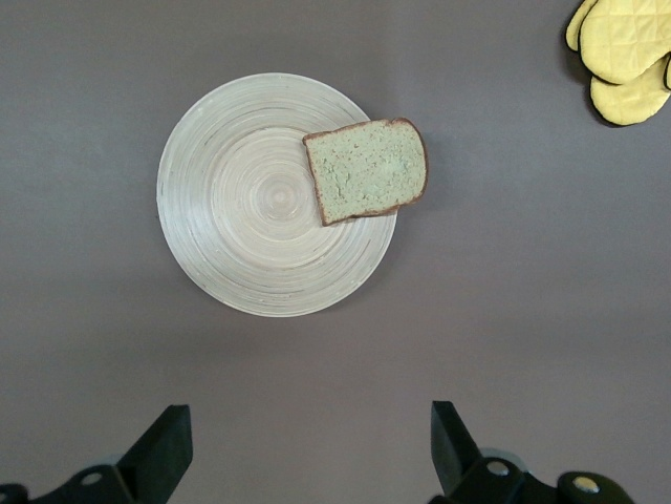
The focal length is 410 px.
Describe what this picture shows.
A slice of bread lies on the right side of a round, pale plate on a grey surface, with yellow quilted mitts in the top right corner and two black gripper jaws at the bottom.

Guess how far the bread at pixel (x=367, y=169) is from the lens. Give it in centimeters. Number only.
48.5

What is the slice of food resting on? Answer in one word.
Plate

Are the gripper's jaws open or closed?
Open, wide apart

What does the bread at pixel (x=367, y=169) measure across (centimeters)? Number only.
13.8

